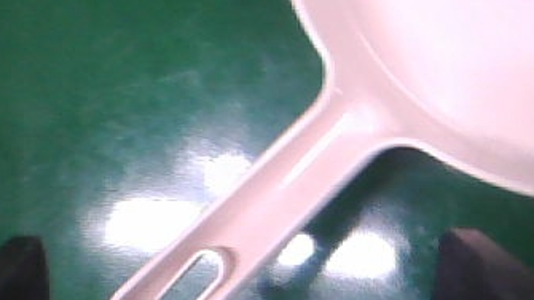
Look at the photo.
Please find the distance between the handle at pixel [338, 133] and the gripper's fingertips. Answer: Approximately 0.169 metres
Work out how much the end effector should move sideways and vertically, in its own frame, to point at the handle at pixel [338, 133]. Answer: 0.036 metres to the right, 0.048 metres down
